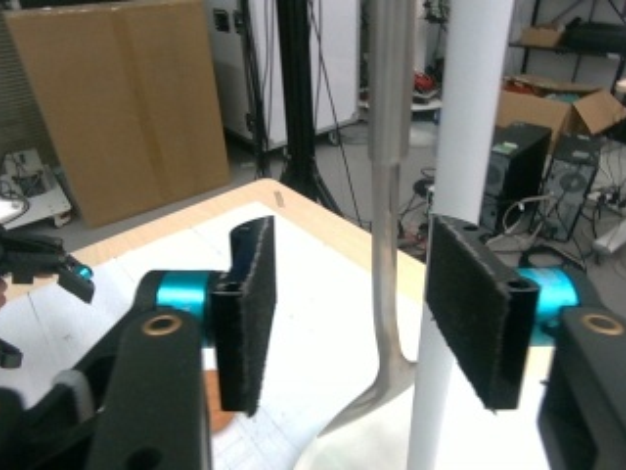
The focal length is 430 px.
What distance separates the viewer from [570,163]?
1.562m

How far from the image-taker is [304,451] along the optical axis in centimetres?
37.5

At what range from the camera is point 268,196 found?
0.830 meters

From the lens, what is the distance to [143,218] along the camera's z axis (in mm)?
2053

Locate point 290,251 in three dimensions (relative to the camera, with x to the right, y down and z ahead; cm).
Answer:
(-3.4, 2.5, 64.8)

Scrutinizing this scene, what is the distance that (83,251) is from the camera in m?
0.704

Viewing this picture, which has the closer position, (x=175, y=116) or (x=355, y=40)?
(x=175, y=116)

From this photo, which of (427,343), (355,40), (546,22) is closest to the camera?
(427,343)

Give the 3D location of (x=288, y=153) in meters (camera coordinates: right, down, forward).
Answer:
(-0.096, -0.318, 1.668)

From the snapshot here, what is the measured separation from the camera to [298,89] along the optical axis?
58.91 inches

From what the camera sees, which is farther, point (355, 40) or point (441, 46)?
point (441, 46)

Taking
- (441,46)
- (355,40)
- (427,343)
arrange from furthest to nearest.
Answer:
1. (441,46)
2. (355,40)
3. (427,343)

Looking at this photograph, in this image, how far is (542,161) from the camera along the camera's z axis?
5.924 feet

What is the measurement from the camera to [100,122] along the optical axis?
1819mm

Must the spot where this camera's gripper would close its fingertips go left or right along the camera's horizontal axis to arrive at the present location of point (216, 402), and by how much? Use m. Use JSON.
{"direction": "left", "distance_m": 0.105}

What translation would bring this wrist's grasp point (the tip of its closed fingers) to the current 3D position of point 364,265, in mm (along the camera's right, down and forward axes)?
(66, 37, 497)

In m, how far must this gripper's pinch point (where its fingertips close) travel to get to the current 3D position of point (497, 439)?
0.354

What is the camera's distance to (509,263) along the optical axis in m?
1.636

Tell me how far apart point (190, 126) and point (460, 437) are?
197.9 centimetres

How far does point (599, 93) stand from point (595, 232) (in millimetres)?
1116

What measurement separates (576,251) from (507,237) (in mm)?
254

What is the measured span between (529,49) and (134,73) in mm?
2639

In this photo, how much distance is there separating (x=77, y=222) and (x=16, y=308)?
1636mm

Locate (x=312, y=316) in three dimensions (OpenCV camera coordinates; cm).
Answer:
(-0.1, 10.1, 52.9)

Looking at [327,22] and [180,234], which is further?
[327,22]

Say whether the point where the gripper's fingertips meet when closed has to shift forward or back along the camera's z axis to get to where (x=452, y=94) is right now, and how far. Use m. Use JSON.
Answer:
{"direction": "forward", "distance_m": 0.035}

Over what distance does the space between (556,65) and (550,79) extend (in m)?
0.153
